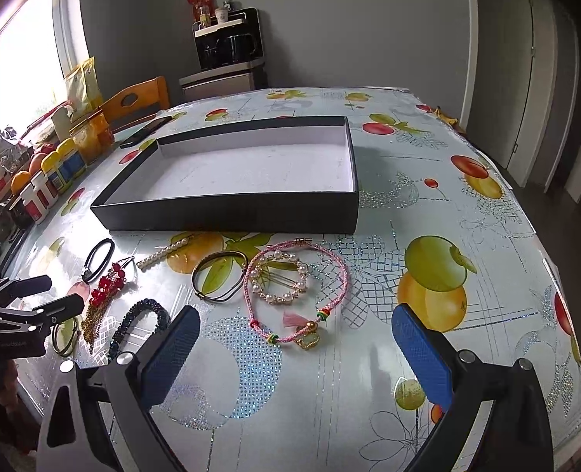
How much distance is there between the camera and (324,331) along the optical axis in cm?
13.8

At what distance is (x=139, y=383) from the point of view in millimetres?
55

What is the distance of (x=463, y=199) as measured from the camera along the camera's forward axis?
0.21 metres

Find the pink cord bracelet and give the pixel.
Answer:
[296,290]

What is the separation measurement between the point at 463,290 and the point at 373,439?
4.74 inches

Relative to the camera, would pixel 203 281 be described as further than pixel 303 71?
No

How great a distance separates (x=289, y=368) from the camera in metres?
0.12

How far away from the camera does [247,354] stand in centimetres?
13.2

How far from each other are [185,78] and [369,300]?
1.33m

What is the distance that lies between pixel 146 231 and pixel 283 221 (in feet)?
0.51

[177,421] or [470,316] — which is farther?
[470,316]

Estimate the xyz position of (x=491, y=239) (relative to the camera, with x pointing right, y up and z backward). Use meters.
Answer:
(0.188, -0.002, -0.165)

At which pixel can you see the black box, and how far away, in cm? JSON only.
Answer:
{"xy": [234, 182], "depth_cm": 25.9}

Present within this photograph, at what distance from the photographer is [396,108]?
0.42 m

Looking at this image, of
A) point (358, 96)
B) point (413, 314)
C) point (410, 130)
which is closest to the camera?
point (413, 314)

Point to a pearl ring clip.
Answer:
(280,277)

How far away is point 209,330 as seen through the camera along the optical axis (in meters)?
0.14

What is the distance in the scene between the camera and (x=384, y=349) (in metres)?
0.12

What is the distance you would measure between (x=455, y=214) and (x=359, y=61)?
136.4cm

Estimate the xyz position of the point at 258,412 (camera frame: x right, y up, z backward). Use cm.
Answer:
(-1.8, -9.8, -10.6)

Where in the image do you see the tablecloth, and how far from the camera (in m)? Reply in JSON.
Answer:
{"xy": [354, 389], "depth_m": 0.110}
